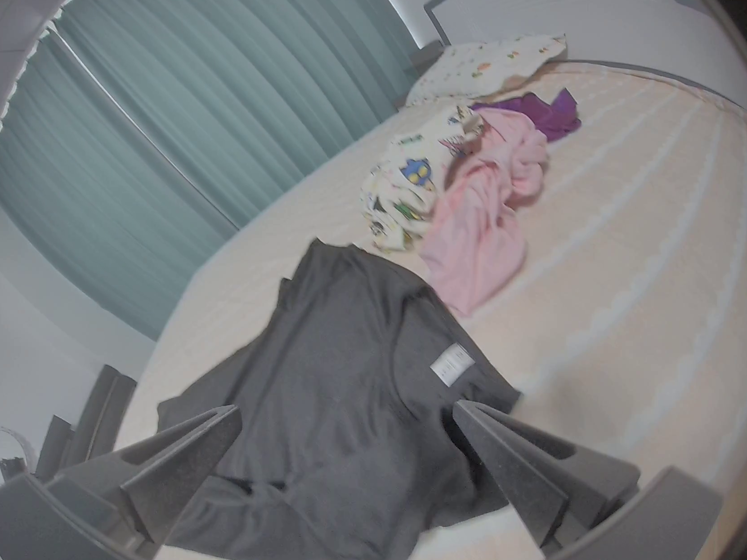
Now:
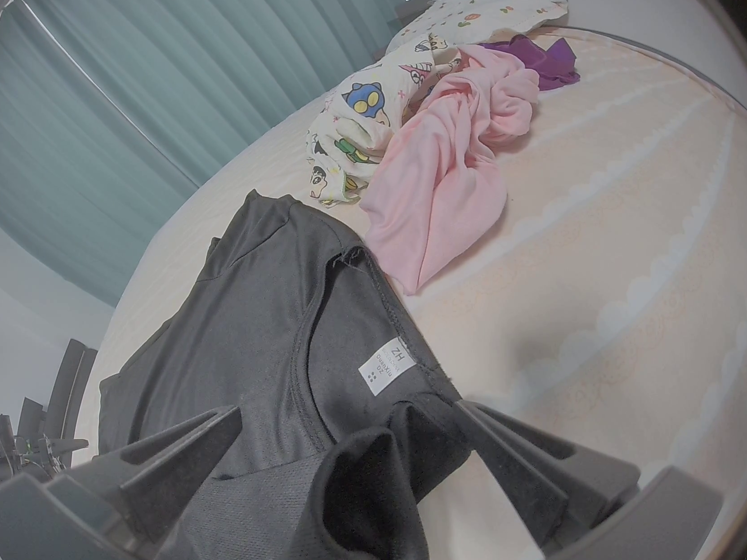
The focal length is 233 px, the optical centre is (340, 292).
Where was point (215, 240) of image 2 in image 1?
[284, 280]
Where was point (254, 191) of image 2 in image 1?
[317, 239]
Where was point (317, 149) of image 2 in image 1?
[376, 207]
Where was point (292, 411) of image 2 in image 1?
[384, 405]
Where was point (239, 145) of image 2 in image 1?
[277, 191]
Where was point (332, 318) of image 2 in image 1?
[407, 337]
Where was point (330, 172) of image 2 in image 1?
[389, 226]
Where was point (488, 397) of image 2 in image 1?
[521, 379]
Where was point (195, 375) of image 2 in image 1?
[281, 390]
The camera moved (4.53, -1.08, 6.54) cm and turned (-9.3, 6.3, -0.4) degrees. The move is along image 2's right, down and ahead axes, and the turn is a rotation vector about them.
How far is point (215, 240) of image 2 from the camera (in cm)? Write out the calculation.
Same point in image 1: (284, 280)
Lens distortion: too large to triangulate
Depth by eye: about 32.6 cm
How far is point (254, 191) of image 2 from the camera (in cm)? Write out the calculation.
Same point in image 1: (317, 239)
Lens distortion: too large to triangulate
Depth by eye: about 32.3 cm
